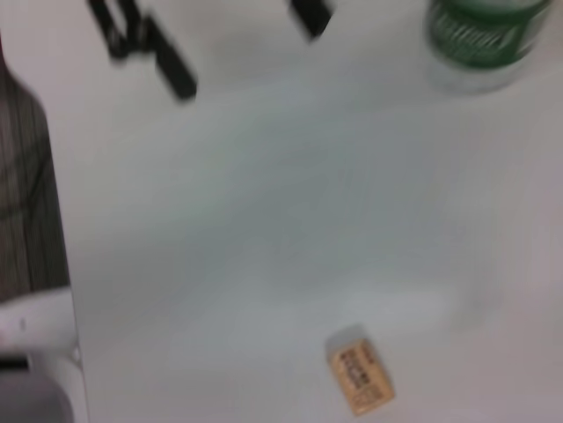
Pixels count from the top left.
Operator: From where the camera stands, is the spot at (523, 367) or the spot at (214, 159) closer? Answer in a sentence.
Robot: Looking at the spot at (523, 367) and the spot at (214, 159), what sits nearer the lens is the spot at (523, 367).
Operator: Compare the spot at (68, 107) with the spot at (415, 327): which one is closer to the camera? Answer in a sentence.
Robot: For the spot at (68, 107) versus the spot at (415, 327), closer to the camera is the spot at (415, 327).
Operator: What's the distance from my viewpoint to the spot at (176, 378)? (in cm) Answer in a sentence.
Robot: The spot at (176, 378) is at a depth of 28.2 centimetres.
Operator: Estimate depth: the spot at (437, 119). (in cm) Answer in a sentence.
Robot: The spot at (437, 119) appears at a camera distance of 29.7 centimetres.
